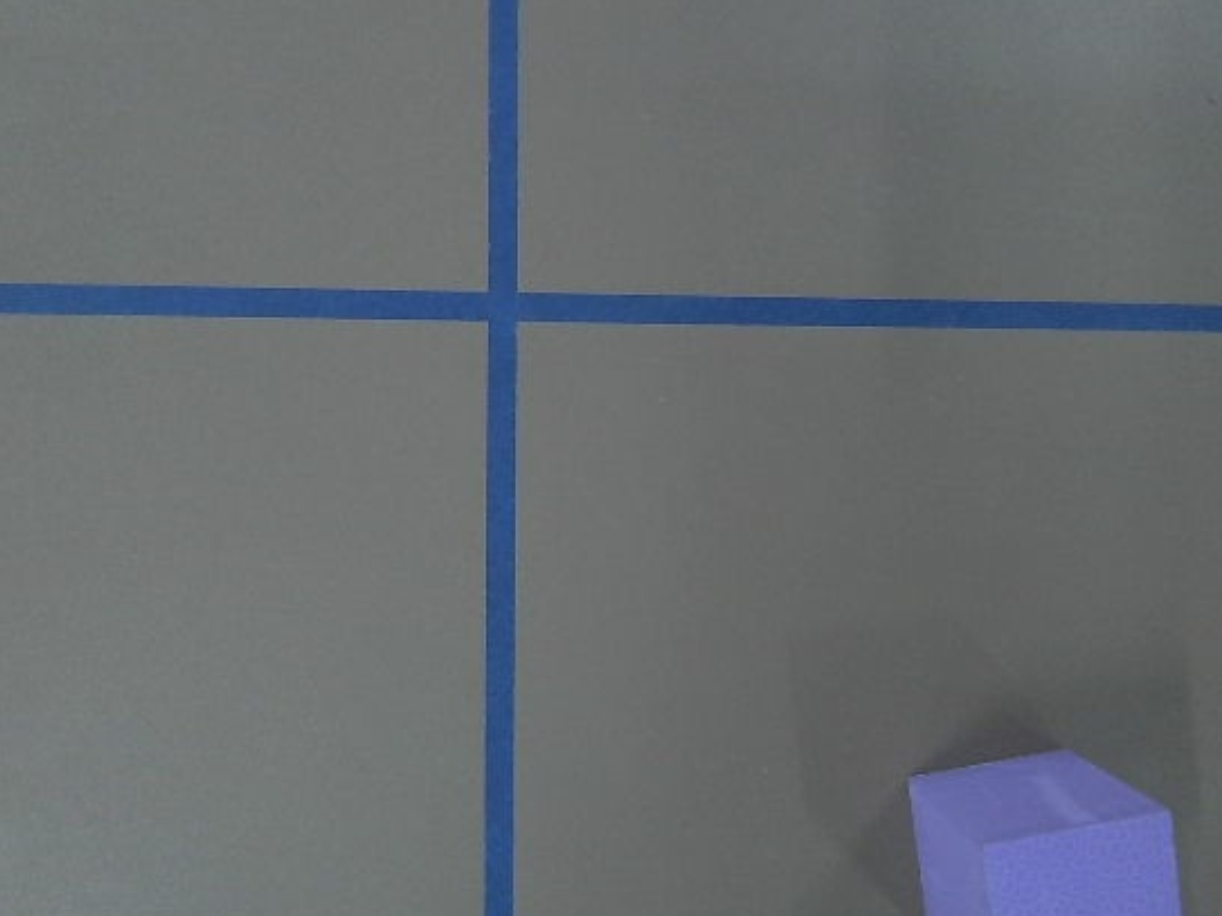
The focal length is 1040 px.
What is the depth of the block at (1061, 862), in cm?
33.2
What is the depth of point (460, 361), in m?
0.36
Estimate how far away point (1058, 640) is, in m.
0.38
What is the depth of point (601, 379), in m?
0.36
